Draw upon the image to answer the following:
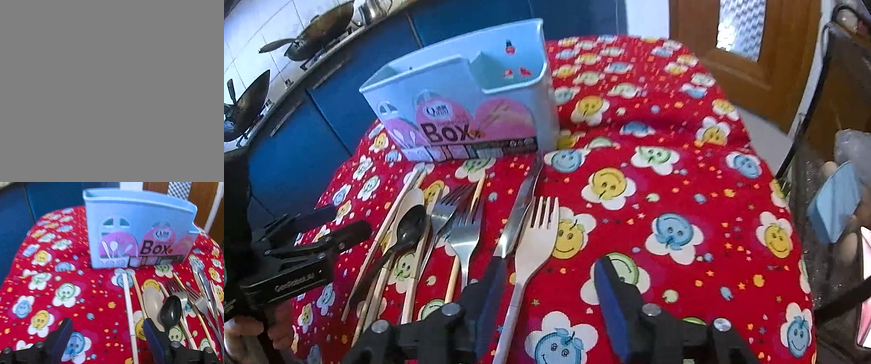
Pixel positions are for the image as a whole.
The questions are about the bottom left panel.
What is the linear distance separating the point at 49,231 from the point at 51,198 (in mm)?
494

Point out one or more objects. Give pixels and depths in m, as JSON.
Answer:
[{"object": "black spoon", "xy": [171, 310], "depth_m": 0.130}]

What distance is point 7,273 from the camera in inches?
18.60

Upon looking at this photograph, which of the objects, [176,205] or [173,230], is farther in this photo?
[176,205]

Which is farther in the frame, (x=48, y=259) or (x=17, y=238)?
(x=17, y=238)

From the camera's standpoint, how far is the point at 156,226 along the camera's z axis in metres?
0.14

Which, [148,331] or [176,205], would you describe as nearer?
[148,331]

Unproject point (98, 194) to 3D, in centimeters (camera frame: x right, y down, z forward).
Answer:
(-1.9, -11.6, 15.6)

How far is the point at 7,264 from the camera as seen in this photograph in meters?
0.46

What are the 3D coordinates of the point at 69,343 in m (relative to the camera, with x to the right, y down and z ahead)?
(-0.049, 0.079, 0.118)

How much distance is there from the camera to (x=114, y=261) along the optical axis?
0.608 ft

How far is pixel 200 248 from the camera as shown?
26.9cm

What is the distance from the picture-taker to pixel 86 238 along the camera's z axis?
25.1 cm

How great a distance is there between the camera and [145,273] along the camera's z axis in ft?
0.61

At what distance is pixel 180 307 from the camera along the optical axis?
5.19 inches

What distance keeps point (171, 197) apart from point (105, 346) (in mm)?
246

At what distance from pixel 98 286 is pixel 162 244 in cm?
11.2
